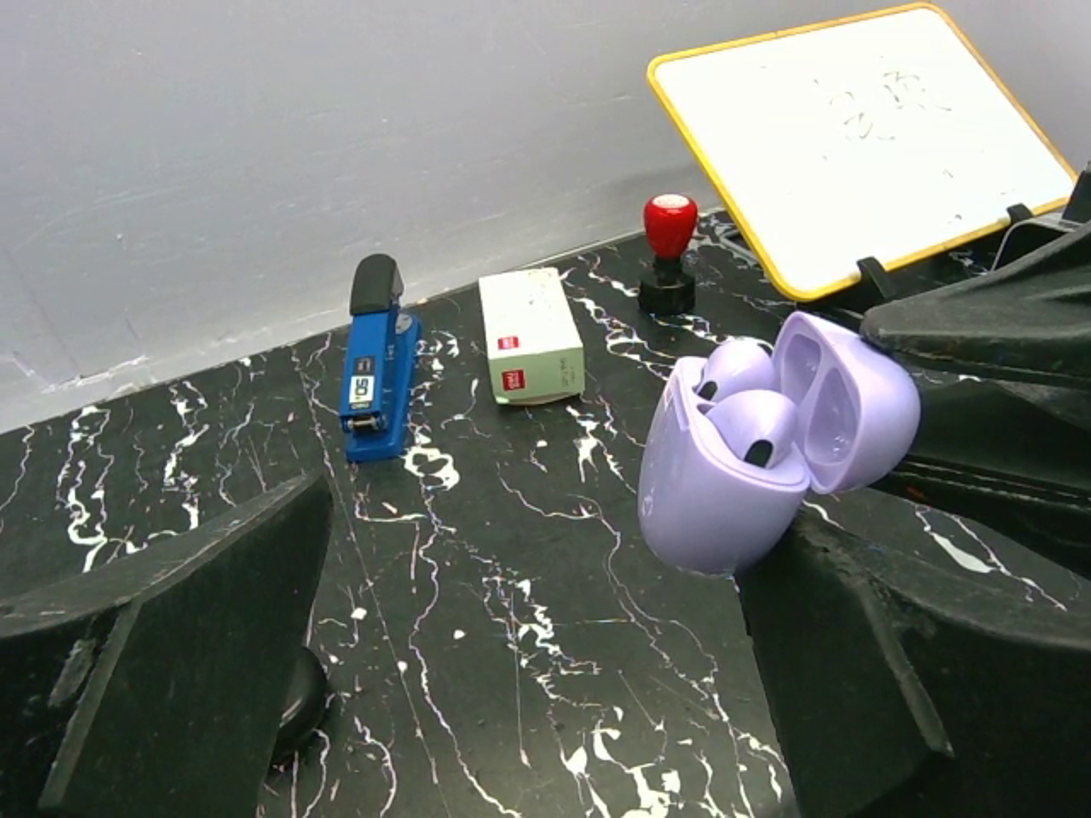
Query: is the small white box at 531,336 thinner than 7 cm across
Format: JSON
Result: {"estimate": true}
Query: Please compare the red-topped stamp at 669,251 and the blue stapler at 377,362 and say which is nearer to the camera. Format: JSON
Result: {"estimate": "blue stapler"}
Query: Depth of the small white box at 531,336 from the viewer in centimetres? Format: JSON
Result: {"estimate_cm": 39.9}
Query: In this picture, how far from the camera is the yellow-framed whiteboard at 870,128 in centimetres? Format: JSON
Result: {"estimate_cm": 49.0}
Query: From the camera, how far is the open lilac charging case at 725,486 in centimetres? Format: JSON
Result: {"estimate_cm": 10.7}
